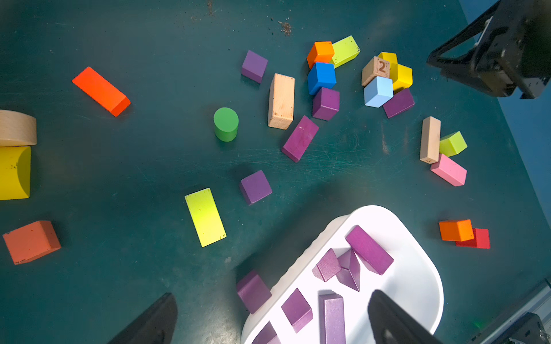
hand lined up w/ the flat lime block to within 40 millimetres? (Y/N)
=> N.
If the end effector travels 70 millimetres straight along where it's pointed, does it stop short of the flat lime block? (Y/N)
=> Y.
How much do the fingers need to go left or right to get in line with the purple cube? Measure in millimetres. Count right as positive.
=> -20
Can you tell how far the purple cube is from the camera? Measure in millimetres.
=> 215
